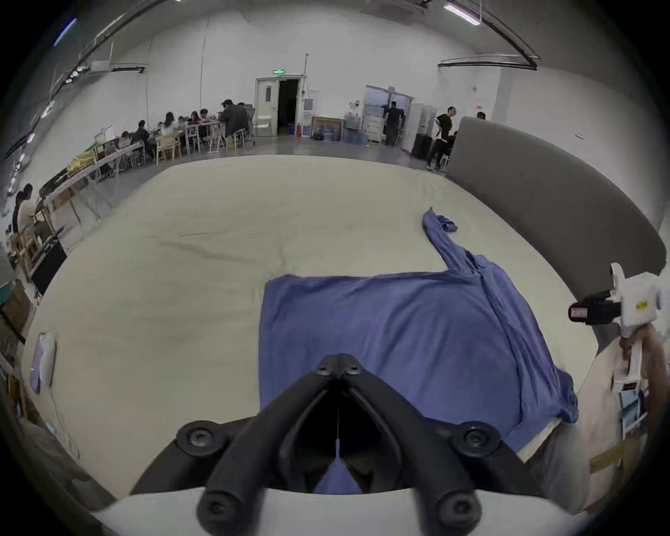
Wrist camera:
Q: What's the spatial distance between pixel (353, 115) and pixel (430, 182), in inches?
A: The distance is about 228.2 inches.
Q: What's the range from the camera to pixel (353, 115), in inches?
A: 194.8 inches or so.
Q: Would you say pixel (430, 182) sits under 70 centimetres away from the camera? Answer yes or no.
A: no
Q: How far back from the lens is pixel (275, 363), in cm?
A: Approximately 22.9 centimetres.
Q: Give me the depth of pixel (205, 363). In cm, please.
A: The camera is 20.8 centimetres from pixel (205, 363).
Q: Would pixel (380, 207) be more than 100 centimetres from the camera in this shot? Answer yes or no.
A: no
